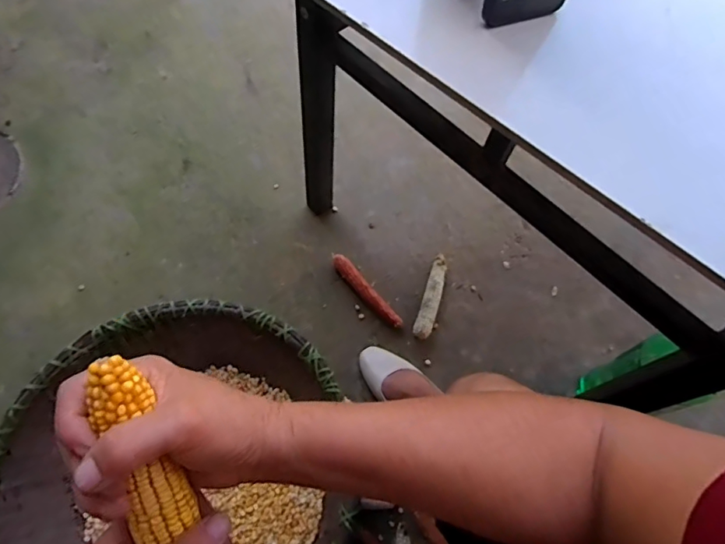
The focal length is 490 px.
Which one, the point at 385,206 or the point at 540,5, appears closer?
the point at 540,5

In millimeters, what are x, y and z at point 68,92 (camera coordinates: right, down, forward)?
(-673, -410, 1109)

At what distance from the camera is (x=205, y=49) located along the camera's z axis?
3.913 feet

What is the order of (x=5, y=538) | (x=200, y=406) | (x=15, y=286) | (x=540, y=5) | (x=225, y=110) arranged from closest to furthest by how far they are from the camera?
(x=200, y=406), (x=540, y=5), (x=5, y=538), (x=15, y=286), (x=225, y=110)

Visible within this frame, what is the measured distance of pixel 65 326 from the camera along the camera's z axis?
2.780ft

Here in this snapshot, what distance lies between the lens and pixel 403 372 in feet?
2.730

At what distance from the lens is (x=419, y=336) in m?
0.887

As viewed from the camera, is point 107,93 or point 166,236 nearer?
point 166,236

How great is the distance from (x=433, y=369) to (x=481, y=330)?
0.415 feet

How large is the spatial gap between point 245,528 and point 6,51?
117.9 cm

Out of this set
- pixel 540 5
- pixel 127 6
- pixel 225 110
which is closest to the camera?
pixel 540 5

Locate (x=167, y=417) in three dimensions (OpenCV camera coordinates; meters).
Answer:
(-0.097, 0.072, 0.241)

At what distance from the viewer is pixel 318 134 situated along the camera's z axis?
2.676 ft

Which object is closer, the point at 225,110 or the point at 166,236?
the point at 166,236

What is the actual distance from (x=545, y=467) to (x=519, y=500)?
0.024m

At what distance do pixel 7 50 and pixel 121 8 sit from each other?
295mm

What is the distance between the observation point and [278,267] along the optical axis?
930 mm

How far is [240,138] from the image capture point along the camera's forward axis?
3.524 ft

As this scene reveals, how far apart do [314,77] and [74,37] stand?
2.829ft

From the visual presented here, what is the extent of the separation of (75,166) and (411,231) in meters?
0.725

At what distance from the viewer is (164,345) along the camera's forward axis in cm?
80.3

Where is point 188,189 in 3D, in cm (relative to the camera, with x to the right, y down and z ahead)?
(-36.5, -17.2, 101.5)

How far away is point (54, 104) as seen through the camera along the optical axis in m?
1.090
